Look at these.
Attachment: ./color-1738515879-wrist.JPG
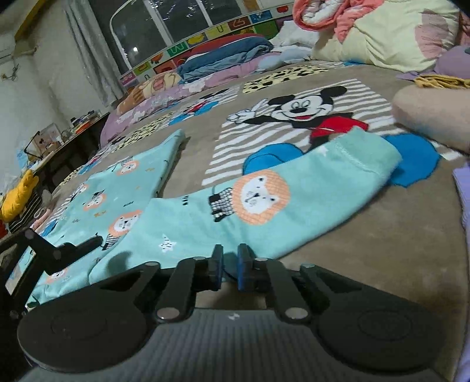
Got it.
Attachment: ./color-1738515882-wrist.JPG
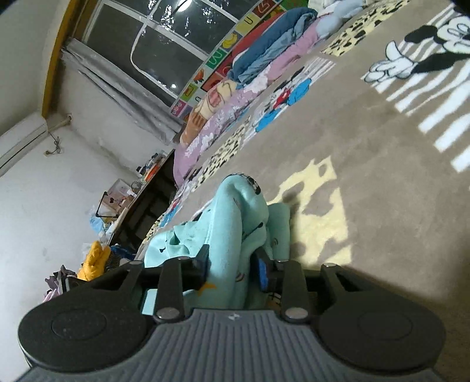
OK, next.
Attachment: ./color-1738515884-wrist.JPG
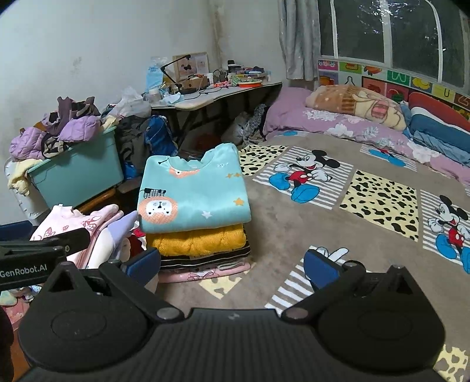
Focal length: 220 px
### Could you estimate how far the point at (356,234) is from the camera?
51.4 centimeters

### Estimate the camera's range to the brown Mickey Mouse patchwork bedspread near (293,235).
54.5 centimeters

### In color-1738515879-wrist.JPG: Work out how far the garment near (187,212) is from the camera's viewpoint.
20.8 centimeters

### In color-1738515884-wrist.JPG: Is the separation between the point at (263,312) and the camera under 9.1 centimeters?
yes

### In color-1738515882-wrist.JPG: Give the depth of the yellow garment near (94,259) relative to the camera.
53.8 centimeters

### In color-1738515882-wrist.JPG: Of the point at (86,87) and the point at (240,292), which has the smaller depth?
the point at (240,292)

